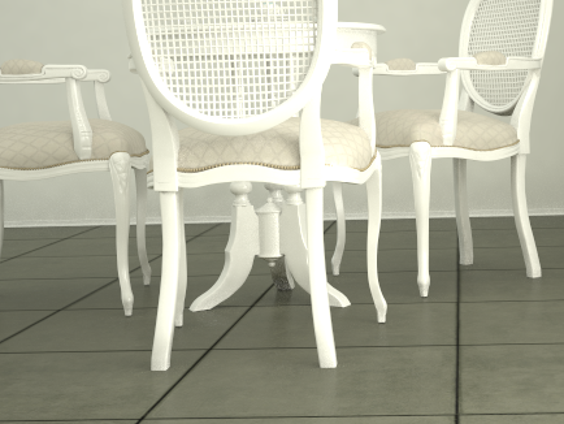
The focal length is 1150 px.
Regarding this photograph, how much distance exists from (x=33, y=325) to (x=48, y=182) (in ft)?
9.14

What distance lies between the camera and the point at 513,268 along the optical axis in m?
3.99

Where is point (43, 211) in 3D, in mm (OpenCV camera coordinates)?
(-1213, -9, 6071)

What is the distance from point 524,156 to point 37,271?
1888 mm

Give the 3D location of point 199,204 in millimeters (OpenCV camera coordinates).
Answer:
(-415, -39, 5942)

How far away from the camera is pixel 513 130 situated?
372 centimetres

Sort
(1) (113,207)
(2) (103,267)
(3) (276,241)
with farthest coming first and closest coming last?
(1) (113,207)
(2) (103,267)
(3) (276,241)

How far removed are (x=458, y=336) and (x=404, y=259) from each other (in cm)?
141

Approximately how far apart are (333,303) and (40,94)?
306cm

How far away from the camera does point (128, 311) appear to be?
3423 mm

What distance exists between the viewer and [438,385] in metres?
2.45

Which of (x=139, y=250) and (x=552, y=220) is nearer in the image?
(x=139, y=250)

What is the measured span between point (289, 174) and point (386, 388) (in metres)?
0.54

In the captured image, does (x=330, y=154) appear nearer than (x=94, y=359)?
Yes

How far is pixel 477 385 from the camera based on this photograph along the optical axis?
243 centimetres

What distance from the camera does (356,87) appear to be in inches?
227

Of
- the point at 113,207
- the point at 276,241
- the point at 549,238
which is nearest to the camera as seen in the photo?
the point at 276,241

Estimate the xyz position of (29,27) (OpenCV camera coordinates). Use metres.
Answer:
(-1.28, -0.94, 5.99)

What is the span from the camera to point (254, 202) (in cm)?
590

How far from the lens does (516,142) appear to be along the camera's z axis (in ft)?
12.1

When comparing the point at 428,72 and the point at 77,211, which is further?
the point at 77,211

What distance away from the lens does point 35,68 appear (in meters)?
3.35

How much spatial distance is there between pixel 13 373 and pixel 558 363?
1255 millimetres
